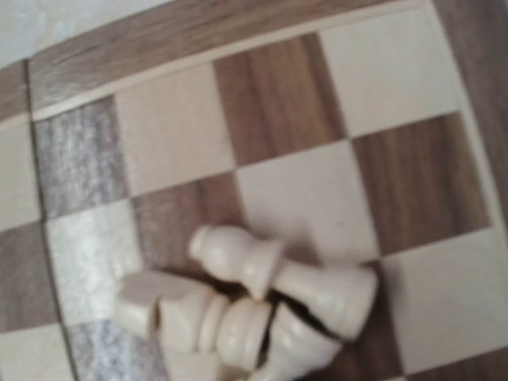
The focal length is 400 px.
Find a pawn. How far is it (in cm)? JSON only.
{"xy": [337, 294], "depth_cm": 8.4}
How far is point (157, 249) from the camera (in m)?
0.105
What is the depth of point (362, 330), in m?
0.095
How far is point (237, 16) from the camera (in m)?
0.108
